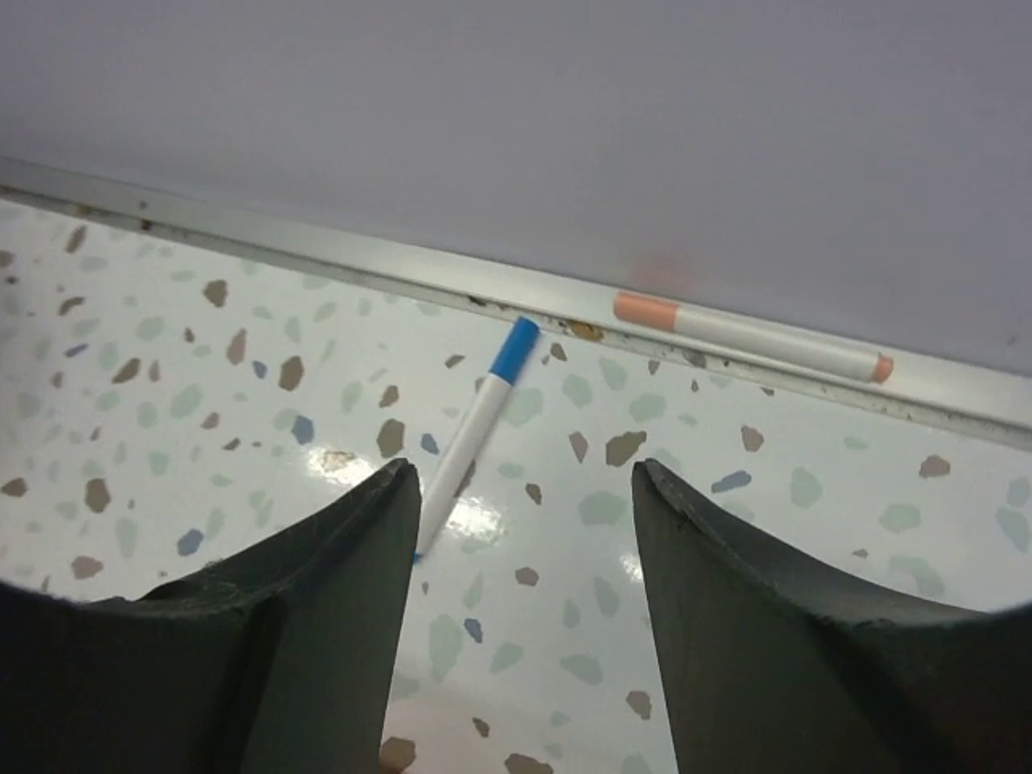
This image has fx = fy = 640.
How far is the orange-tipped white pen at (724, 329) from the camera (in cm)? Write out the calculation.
True size ≈ 12.1 cm
Edges: (615, 302), (890, 371)
Size in pixels = √((890 - 615)² + (371 - 302)²) = 284 px
Distance from the camera = focal length · true size / size in pixels = 640 · 12.1 / 284 = 27.3 cm
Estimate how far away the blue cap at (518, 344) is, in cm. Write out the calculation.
True size ≈ 3.0 cm
Edges: (500, 378), (531, 321)
Size in pixels = √((531 - 500)² + (378 - 321)²) = 65 px
Distance from the camera = focal length · true size / size in pixels = 640 · 3.0 / 65 = 29.5 cm
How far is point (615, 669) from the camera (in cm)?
25.1
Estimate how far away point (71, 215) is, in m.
0.412
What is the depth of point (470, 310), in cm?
33.9
